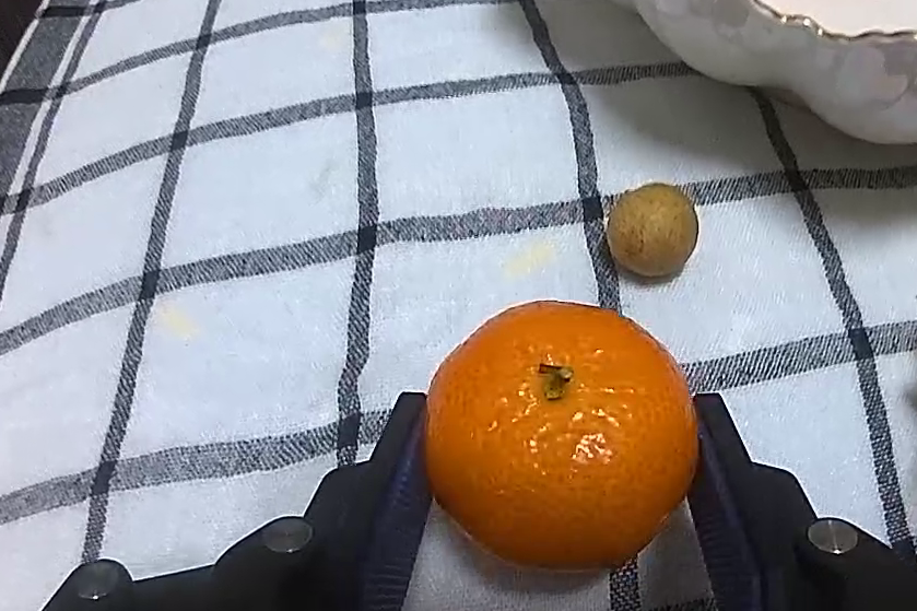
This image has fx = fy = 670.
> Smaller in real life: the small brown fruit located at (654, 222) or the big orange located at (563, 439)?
small brown fruit
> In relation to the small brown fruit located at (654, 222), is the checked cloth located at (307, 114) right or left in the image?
left
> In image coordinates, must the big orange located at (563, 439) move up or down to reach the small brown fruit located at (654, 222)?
up
